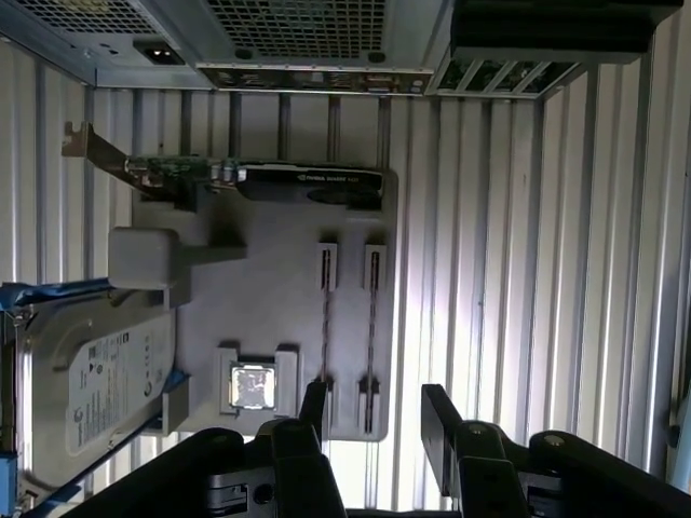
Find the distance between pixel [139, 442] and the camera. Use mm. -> 351 mm or so.
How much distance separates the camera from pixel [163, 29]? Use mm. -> About 230 mm from the camera.
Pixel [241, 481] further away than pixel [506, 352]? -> no
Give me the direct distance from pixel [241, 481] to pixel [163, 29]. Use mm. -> 234 mm
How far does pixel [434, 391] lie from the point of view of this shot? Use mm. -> The camera is 150 mm from pixel [434, 391].
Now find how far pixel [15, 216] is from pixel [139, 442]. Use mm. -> They're about 211 mm apart.
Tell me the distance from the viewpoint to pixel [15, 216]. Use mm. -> Around 343 mm.
